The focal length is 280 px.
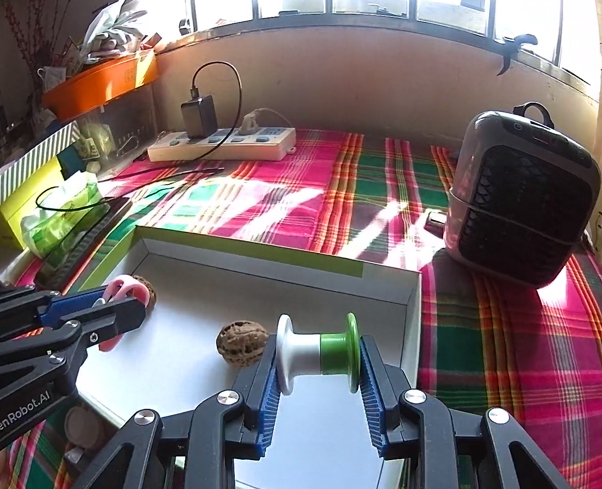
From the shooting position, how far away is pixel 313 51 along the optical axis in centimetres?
41.2

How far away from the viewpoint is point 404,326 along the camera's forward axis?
0.571ft

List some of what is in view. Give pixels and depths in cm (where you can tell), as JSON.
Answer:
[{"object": "dark heater", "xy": [521, 204], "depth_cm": 14.9}, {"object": "yellow box", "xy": [22, 199]}, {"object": "white shallow box", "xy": [411, 314]}]

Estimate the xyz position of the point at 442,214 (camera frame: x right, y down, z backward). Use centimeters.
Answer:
(14.2, -3.3, -25.9)

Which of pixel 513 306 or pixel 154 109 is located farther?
pixel 154 109

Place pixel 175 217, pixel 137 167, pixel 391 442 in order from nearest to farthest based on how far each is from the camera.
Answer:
1. pixel 391 442
2. pixel 175 217
3. pixel 137 167

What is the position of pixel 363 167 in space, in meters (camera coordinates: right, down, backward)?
(0.080, -0.101, -0.354)

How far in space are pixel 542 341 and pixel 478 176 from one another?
139 mm

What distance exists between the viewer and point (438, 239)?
0.240m

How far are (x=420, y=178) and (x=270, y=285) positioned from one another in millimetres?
243

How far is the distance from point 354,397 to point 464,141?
0.627 ft

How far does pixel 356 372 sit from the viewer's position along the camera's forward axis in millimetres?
96

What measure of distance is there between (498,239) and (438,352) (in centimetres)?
9.5

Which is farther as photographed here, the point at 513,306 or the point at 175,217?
the point at 175,217

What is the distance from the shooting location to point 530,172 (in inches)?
5.34

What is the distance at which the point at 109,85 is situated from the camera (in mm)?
362

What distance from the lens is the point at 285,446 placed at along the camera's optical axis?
0.123 meters

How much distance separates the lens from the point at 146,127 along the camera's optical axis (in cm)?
52.3
